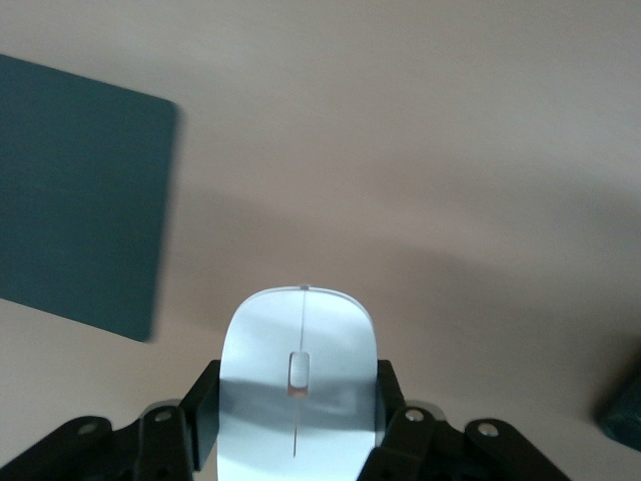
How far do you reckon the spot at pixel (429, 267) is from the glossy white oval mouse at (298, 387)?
Approx. 19 centimeters
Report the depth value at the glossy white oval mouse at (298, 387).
Approx. 13 centimeters
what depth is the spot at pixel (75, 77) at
Approx. 28 centimeters
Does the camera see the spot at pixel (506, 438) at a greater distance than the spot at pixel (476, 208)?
Nope
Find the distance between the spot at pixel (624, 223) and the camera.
Approx. 26 centimeters
